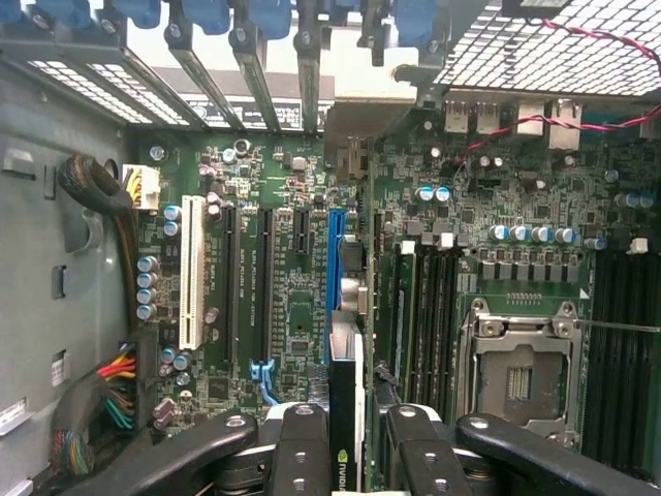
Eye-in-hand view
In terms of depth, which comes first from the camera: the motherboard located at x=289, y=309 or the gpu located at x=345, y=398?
the gpu

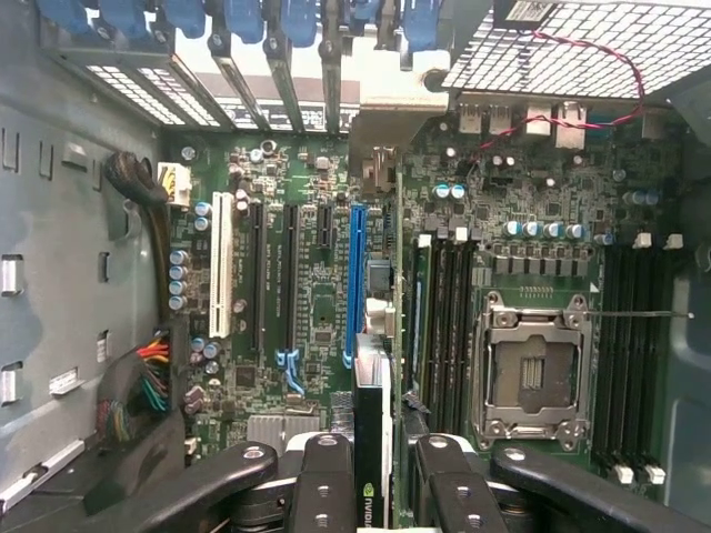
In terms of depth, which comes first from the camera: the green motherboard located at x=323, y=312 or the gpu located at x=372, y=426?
the gpu

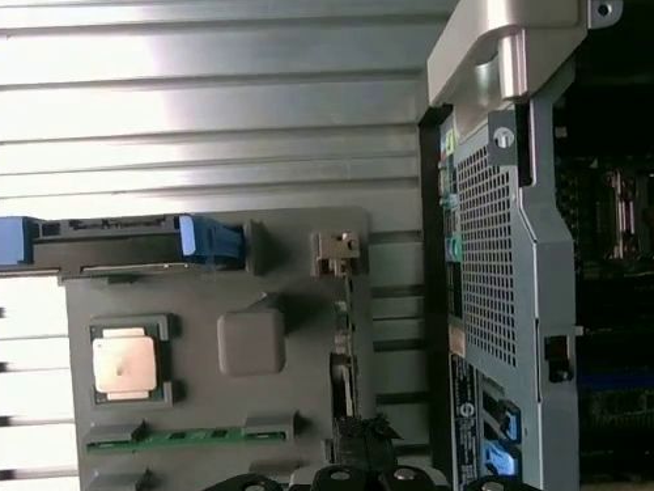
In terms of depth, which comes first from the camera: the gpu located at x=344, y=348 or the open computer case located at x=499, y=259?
the open computer case

